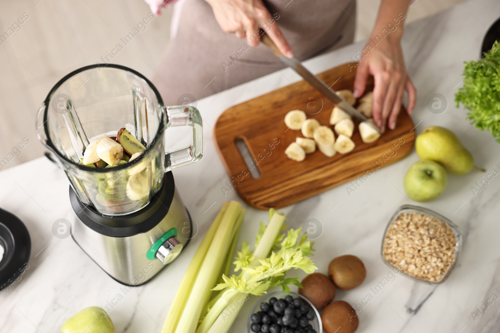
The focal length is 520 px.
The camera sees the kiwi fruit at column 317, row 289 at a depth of 73 centimetres.
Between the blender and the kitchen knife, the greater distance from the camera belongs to the kitchen knife.
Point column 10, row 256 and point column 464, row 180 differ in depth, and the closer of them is point column 10, row 256.
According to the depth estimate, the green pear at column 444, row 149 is 81 centimetres from the camera.
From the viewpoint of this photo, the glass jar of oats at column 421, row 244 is 75 centimetres away.
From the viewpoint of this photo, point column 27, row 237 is 76 centimetres away.
